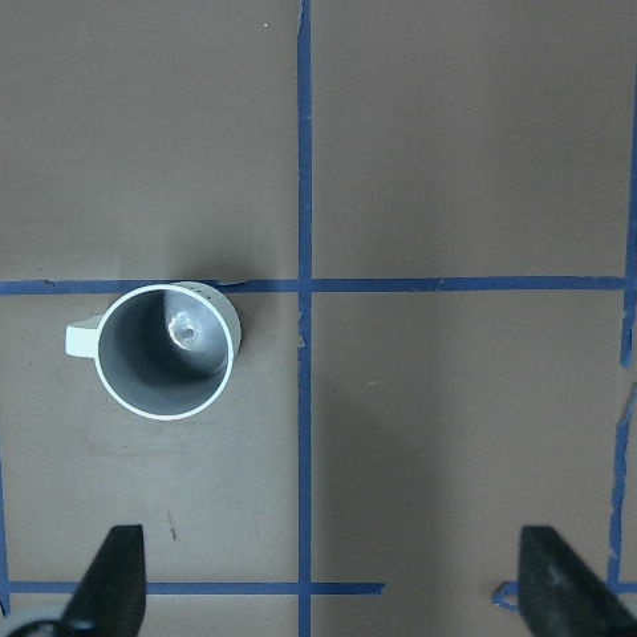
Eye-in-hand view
| the cup near (165, 344) lateral side | left |
| fingertips to the cup near (165, 344) along approach axis | 30 centimeters |
